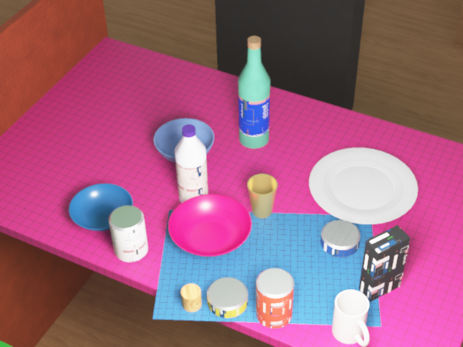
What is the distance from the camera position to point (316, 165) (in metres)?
1.97

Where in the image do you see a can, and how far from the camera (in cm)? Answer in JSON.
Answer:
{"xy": [340, 238], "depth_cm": 177.2}

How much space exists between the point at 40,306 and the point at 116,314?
258 millimetres

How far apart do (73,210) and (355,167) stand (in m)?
0.68

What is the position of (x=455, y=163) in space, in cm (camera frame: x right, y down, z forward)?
(54.4, -2.4, 198.3)

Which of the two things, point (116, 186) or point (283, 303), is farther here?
point (116, 186)

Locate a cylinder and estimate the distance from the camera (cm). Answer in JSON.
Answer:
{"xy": [191, 297], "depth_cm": 165.6}

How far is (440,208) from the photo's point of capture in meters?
1.88

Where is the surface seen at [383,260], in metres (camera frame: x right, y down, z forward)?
(0.299, 0.172, 1.610)

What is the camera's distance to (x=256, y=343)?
8.463ft

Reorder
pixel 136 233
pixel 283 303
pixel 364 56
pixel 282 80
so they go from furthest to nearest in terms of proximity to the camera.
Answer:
pixel 364 56 > pixel 282 80 > pixel 136 233 > pixel 283 303

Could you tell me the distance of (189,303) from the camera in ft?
5.46

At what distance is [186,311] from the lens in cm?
168.4

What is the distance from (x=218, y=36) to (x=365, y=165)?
1.49m

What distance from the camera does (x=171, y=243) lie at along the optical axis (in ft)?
5.96

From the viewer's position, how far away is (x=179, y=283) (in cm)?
173.6

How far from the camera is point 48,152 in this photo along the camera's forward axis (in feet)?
6.68

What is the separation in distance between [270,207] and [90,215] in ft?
1.35

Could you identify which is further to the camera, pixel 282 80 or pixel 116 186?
pixel 282 80
